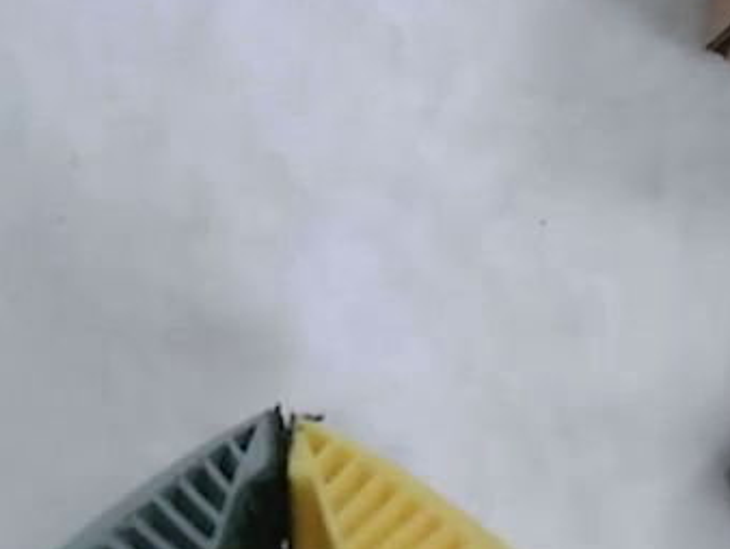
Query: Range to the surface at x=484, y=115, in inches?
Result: about 6.4 in
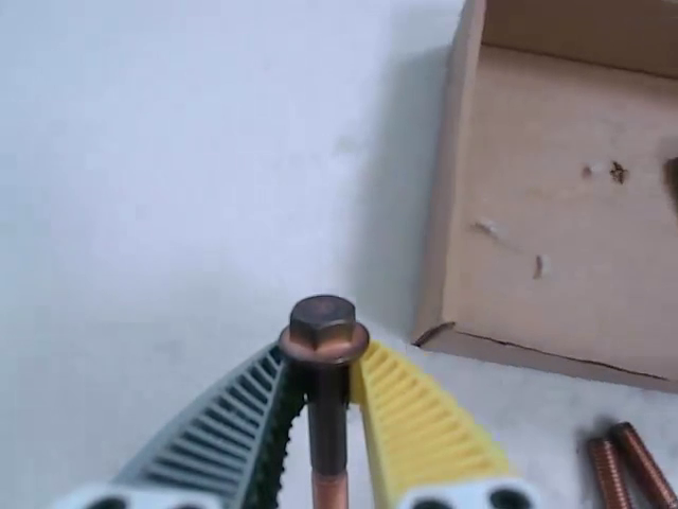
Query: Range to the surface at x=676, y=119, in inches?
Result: about 8.9 in
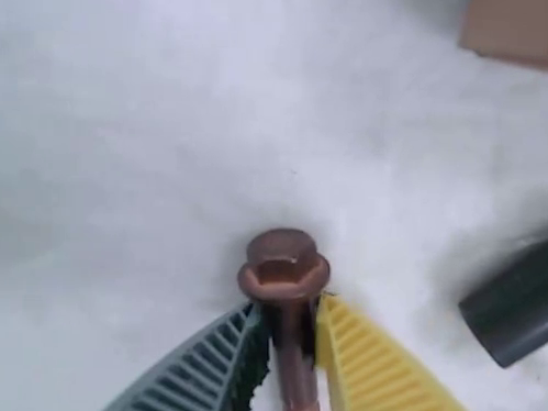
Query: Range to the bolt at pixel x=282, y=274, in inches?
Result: about 4.3 in
